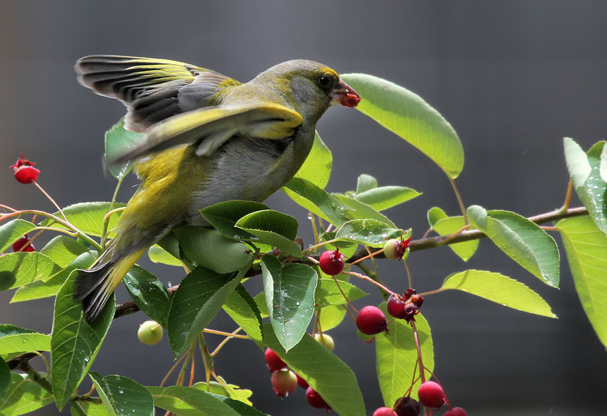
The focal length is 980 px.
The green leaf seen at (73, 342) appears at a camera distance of 14.8 inches.
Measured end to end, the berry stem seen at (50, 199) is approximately 1.0 inches.
